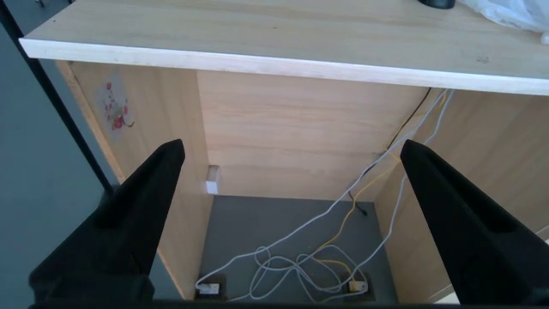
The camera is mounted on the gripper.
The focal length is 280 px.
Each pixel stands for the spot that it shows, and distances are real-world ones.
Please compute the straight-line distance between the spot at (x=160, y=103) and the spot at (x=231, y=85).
approx. 331 mm
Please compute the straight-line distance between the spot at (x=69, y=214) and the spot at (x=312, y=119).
approx. 1079 mm
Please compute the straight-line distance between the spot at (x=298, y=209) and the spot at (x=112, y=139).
approx. 977 mm
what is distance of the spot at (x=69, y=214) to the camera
approx. 1201 mm
